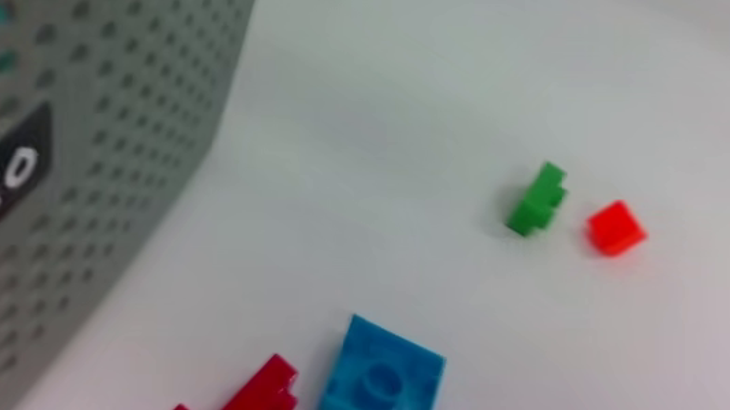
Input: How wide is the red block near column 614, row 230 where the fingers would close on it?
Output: 1.9 centimeters
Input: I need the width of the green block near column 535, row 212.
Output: 1.3 centimeters
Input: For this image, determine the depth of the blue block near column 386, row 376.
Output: 25.4 centimeters
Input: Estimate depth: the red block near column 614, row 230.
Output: 32.6 centimeters
